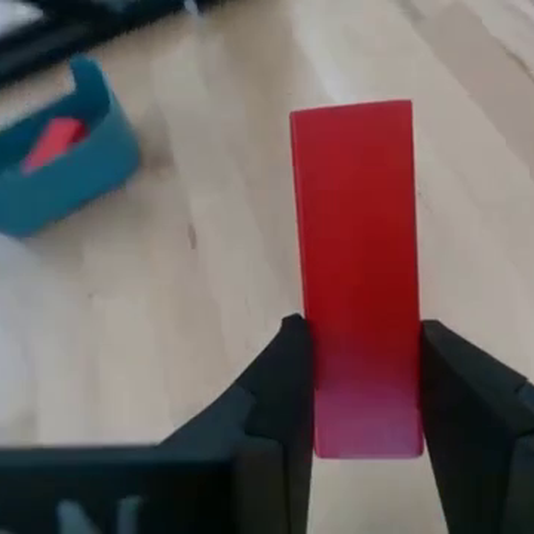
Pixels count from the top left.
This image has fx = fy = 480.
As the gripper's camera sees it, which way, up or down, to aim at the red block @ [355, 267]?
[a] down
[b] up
[b] up
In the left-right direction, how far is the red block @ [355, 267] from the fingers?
0.2 centimetres to the left
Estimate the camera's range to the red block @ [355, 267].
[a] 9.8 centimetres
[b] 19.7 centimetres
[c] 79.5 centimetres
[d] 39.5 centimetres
[a] 9.8 centimetres
